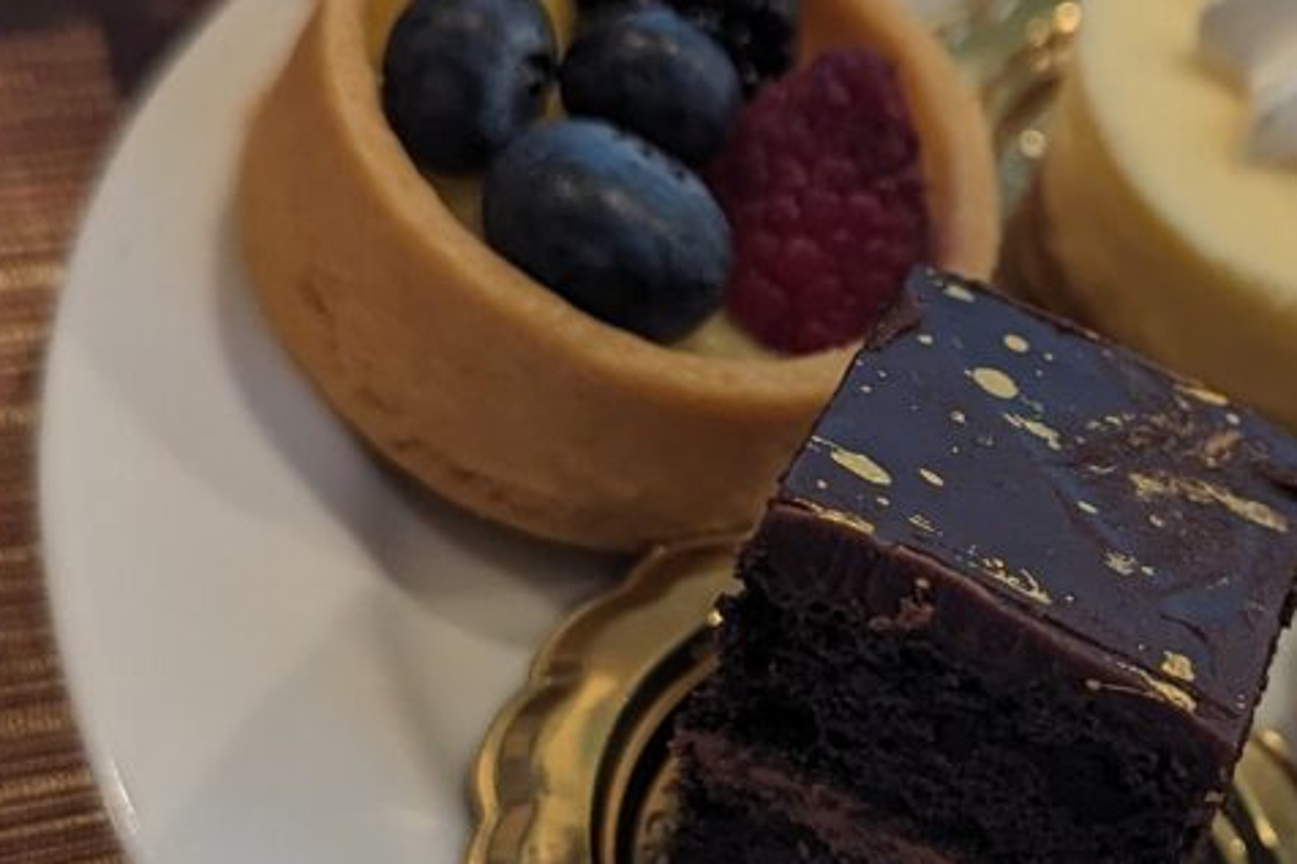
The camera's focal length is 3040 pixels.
Let me know the depth of the fruit tart. Roughly is fine. Reply in plain English.
Answer: 9 inches, roughly.
At what distance from the camera does the dessert on plate located at 968,723 appear? Roughly is fine. Reply in plain English.
Answer: I'd say 8 inches.
What's the z-distance of the pastry crust located at 467,303 from the camera? Roughly is fine. Reply in plain English.
Answer: Looks like 9 inches.
Give me the depth of pixel 993,532. Roughly is fine. Reply in plain English.
Answer: Around 8 inches.
What's the camera depth reading for pixel 854,715? Roughly is fine. Reply in plain English.
Answer: Maybe 8 inches.
Camera distance of pixel 254,222? Roughly is fine. Reply in plain English.
Answer: Its depth is about 9 inches.
How much distance lies between the dessert on plate located at 968,723 and pixel 254,222, point to point? Roughly is fine. Reply in plain English.
Answer: They're about 3 inches apart.
How far does the camera sit from pixel 535,260? Roughly is fine. Reply in plain English.
Answer: Somewhere near 9 inches.
